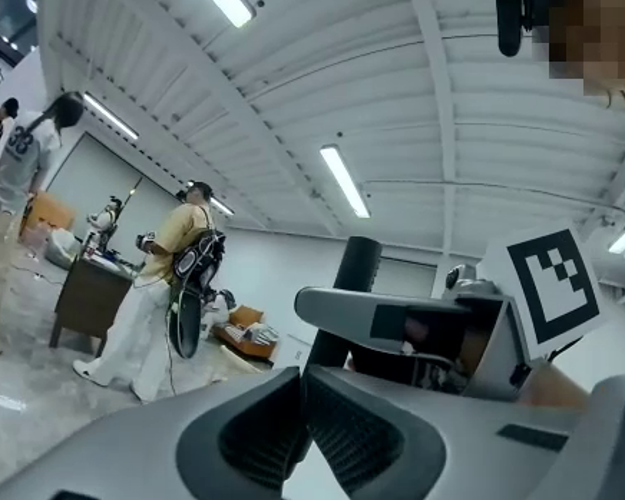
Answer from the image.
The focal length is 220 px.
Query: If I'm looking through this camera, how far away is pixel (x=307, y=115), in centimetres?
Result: 210.9 centimetres
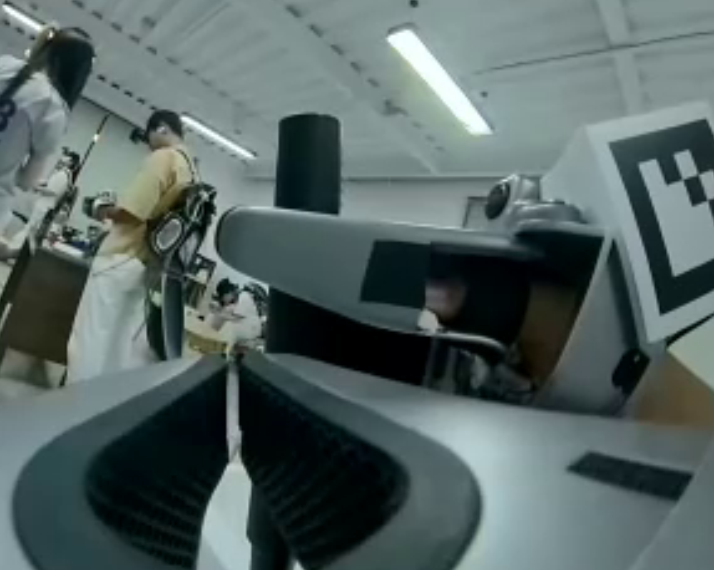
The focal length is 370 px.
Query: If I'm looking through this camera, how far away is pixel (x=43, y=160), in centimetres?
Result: 80.9 centimetres
